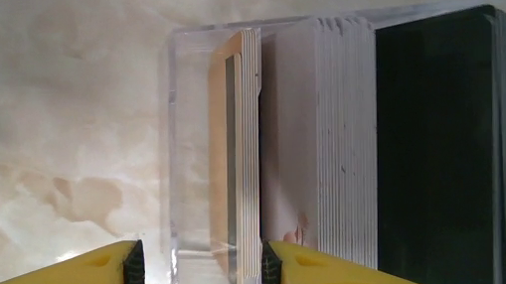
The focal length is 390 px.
how much to move the arm left or right and up or down so it lines up with the credit cards at (340, 138)
In cm, please.
=> 4.2 cm right, then 1.4 cm up
find the forward offset of the credit cards at (340, 138) from the fingertips along the gripper's axis
In cm, please.
=> 3.5 cm
In gripper coordinates, how is the black card at (434, 158) offset from the fingertips, in cm?
=> 7.2 cm right, then 0.7 cm up, then 3.4 cm forward
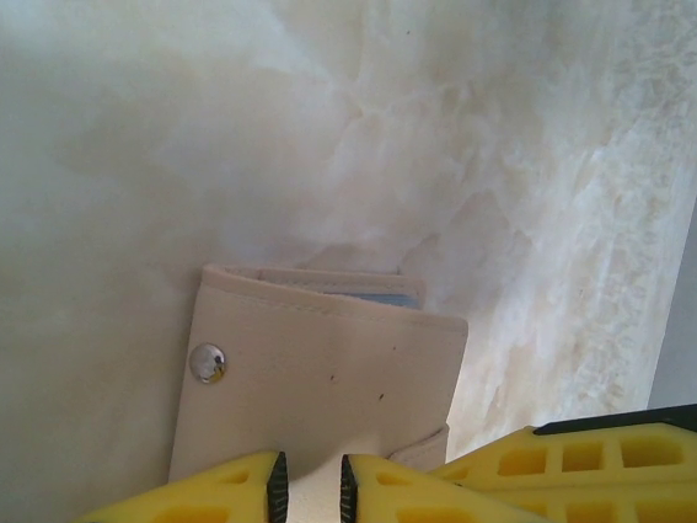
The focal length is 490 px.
how much to move the arm left or right and up or down so it lines up with the metal snap at (208, 362)
In cm, please.
=> 1.8 cm left, then 2.6 cm up
find the forward offset of the card holder at (317, 369) from the fingertips along the gripper's axis
In cm, please.
=> 0.9 cm
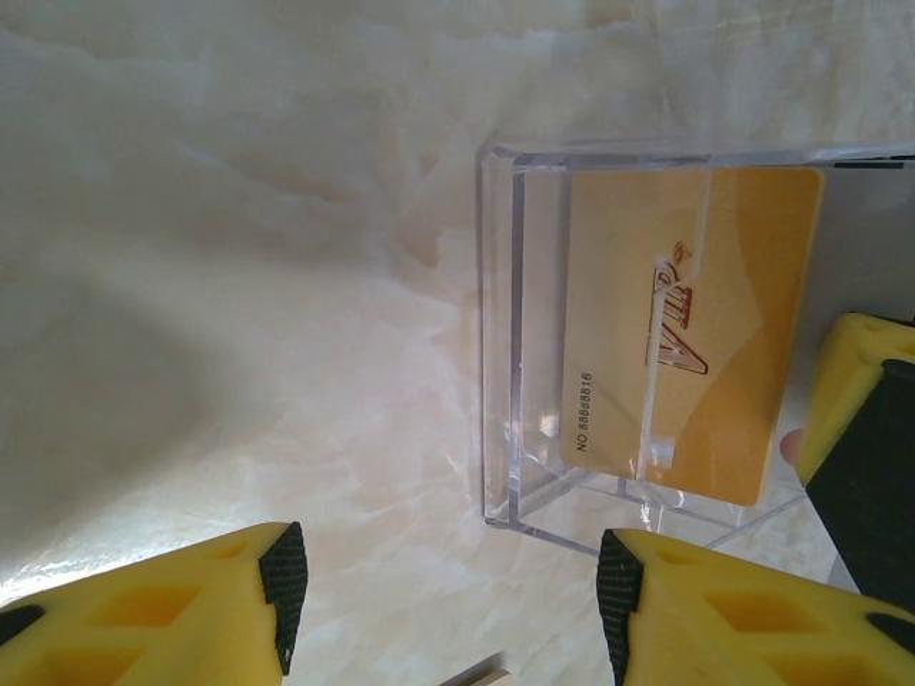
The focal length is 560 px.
how much to move the arm left or right and up or down so it lines up with the orange card at (701, 316)
In cm, please.
=> 6.2 cm right, then 1.8 cm up
find the forward offset of the orange card at (701, 316) from the fingertips along the gripper's axis
In cm, please.
=> 6.0 cm
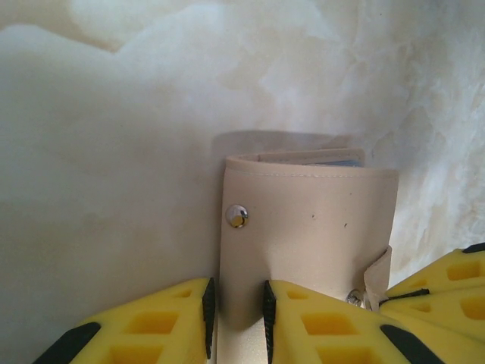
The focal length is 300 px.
how much to move the arm left or right and up or down so it lines up with the stud at (237, 216)
In cm, please.
=> 0.1 cm left, then 2.7 cm up
